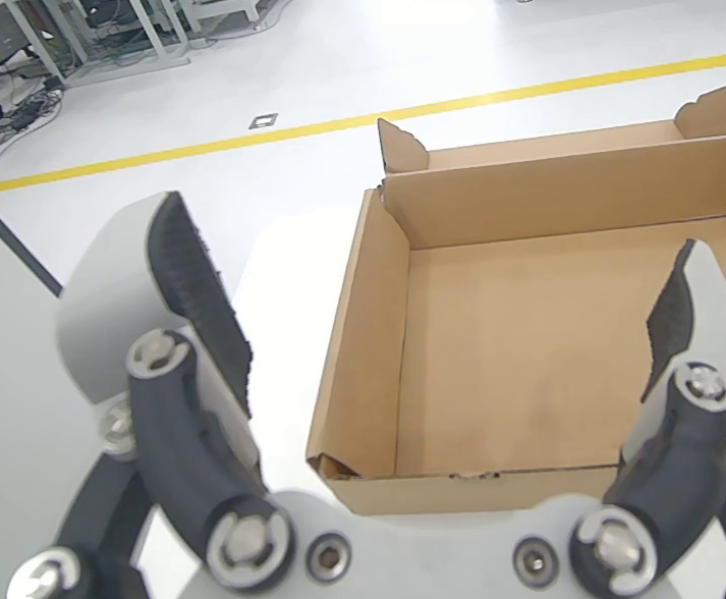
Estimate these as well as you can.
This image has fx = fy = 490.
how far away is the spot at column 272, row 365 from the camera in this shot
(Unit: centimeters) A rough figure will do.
about 38 cm
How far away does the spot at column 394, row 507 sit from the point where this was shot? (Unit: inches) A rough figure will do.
about 10 in
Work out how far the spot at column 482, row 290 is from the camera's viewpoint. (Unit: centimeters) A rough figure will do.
about 36 cm
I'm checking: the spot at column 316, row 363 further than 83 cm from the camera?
nope
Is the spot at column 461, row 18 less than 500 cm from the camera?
yep
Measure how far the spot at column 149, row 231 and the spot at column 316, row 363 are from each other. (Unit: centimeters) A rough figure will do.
about 28 cm
